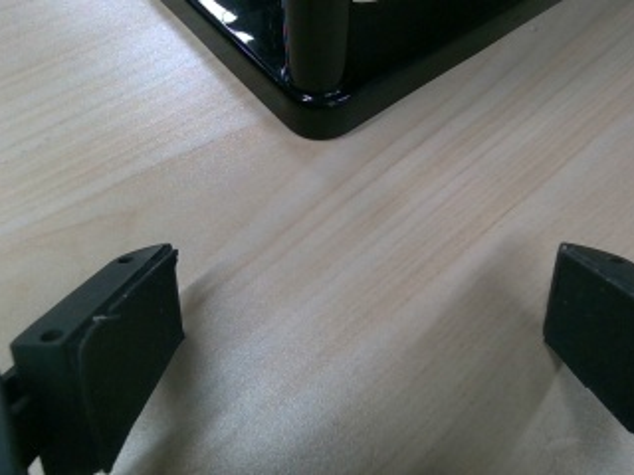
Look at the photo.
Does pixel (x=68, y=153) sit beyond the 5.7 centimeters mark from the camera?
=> Yes.
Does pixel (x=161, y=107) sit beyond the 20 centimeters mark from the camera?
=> No.
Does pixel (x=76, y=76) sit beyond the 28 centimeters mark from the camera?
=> No.
